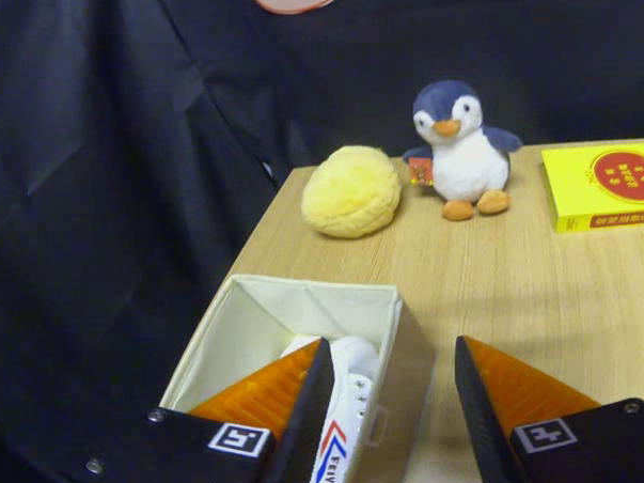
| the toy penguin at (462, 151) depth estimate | 45.7 cm |
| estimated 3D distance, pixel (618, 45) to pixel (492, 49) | 26.1 cm |
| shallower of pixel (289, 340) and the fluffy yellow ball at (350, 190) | pixel (289, 340) |
